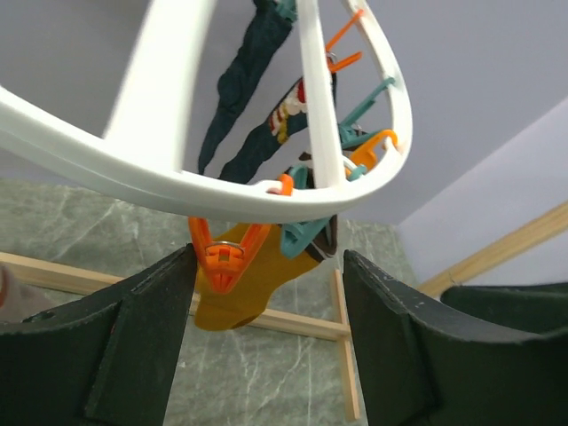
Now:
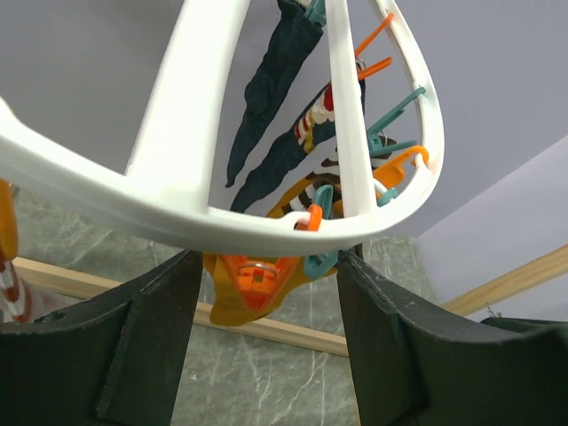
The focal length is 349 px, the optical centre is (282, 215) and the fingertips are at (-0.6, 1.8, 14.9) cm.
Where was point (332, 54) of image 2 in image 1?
[302, 44]
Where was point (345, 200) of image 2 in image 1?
[316, 174]
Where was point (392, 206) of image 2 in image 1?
[362, 181]
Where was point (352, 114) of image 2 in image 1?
[322, 97]
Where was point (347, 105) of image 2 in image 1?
[316, 90]
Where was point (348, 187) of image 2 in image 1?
[319, 163]
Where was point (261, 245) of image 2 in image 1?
[233, 208]
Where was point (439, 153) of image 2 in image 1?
[407, 136]
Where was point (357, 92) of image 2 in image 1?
[326, 79]
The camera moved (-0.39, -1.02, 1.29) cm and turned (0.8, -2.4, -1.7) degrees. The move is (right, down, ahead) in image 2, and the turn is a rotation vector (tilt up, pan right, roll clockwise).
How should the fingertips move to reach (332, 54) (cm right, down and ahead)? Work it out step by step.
In image 1: (302, 44)
Lens distortion: small
Without the rotation = (302, 44) rotated by (-0.8, 2.4, 1.7) degrees = (322, 50)
Parallax in x = 322 − 332 = -10 px
Pixels from centre = 322 − 282 = 40 px
Depth = (focal length × move right − pixels from centre × move ahead) / parallax = (349 × (-0.39) − 40 × 1.29) / (-10) = (-136.11 − 51.6) / (-10) = -187.71 / (-10) = 18.8 cm
Right of the camera = (x − centre x) × depth / focal length = (332 − 282) × 18.8 / 349 = 2.7 cm
Down from the camera = (y − centre y) × depth / focal length = (54 − 215) × 18.8 / 349 = -8.7 cm
Offset = (right, down, depth) − fingertips = (2.7, -8.7, 18.8) − (-0.6, 1.8, 14.9) = (3.3, -10.5, 3.9) cm
Would closing now pinch that exact spot? no
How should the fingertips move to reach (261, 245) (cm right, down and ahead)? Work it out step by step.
In image 1: (233, 208)
Lens distortion: small
Without the rotation = (233, 208) rotated by (-0.8, 2.4, 1.7) degrees = (248, 212)
Parallax in y = 212 − 245 = -33 px
Pixels from centre = 212 − 215 = -3 px
Depth = (focal length × move down − pixels from centre × move ahead) / parallax = (349 × (-1.02) − (-3) × 1.29) / (-33) = (-355.98 − (-3.87)) / (-33) = -352.11 / (-33) = 10.7 cm
Right of the camera = (x − centre x) × depth / focal length = (261 − 282) × 10.7 / 349 = -0.6 cm
Down from the camera = (y − centre y) × depth / focal length = (245 − 215) × 10.7 / 349 = 0.9 cm
Offset = (right, down, depth) − fingertips = (-0.6, 0.9, 10.7) − (-0.6, 1.8, 14.9) = (0.0, -0.9, -4.2) cm
Would closing now pinch that exact spot? no
